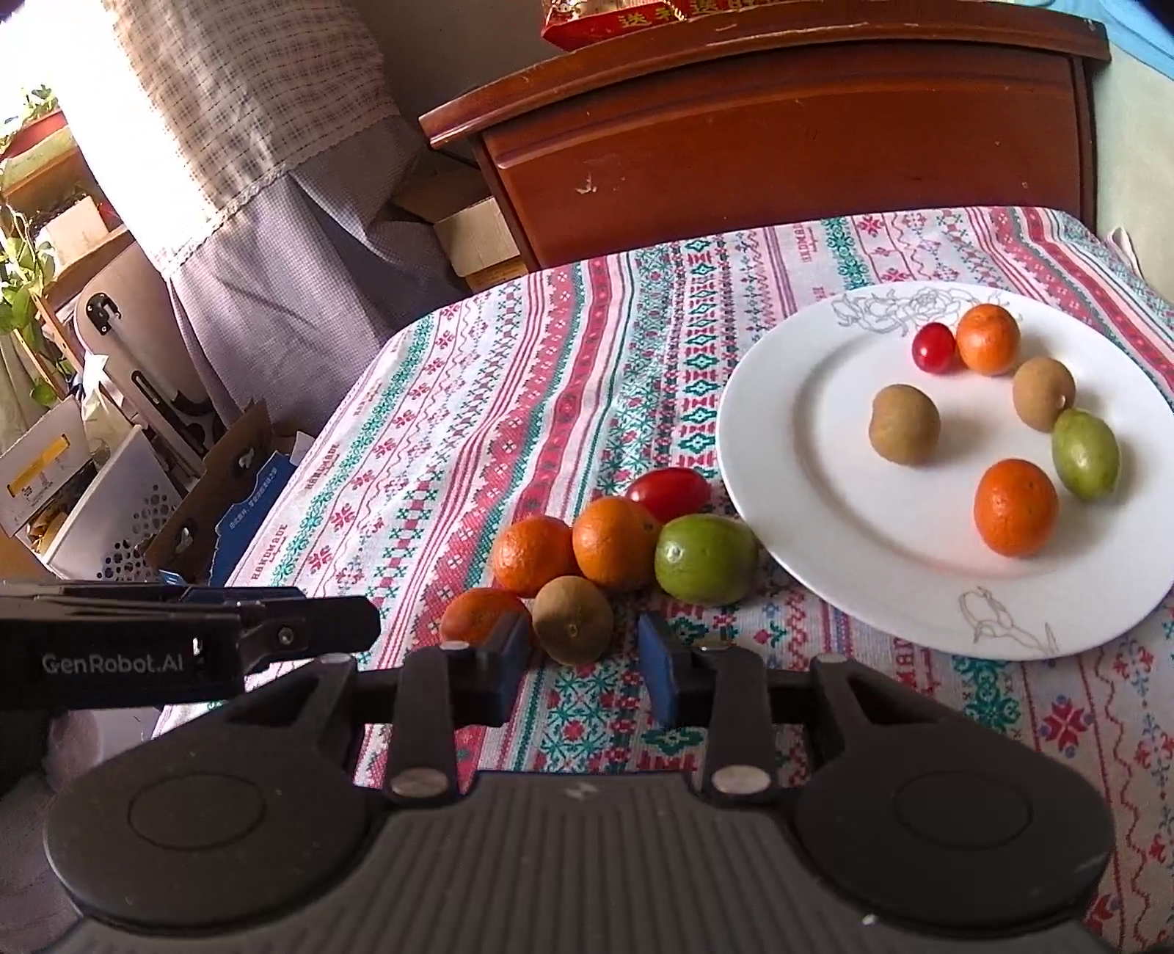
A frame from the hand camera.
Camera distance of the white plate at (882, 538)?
~15.7 centimeters
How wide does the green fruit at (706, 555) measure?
~3.1 centimeters
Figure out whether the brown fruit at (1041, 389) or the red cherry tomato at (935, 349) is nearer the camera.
the brown fruit
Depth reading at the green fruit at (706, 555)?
~15.8 centimeters
